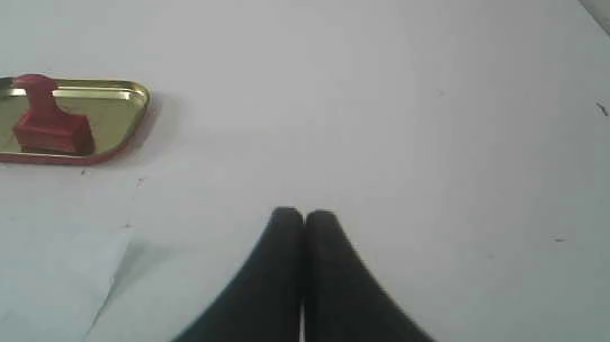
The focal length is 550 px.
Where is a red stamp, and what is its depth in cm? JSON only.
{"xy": [47, 117], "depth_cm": 38.1}
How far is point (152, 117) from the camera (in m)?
0.41
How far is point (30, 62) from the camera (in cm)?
47.2
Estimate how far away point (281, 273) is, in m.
0.08
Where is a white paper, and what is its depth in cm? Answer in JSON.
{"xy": [14, 306], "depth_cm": 28.9}
